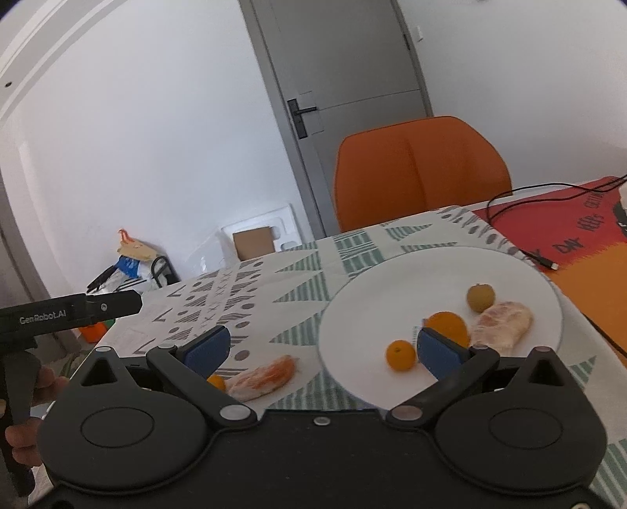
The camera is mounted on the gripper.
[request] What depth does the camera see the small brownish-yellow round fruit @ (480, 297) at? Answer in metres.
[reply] 0.235 m
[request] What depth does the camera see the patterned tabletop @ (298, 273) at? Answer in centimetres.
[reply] 42.6 cm
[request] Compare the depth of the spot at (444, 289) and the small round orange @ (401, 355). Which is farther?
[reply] the spot at (444, 289)
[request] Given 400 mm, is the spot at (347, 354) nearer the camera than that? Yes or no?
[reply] yes
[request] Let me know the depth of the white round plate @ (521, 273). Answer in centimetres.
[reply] 22.5 cm
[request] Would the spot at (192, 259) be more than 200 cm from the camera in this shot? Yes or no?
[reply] no
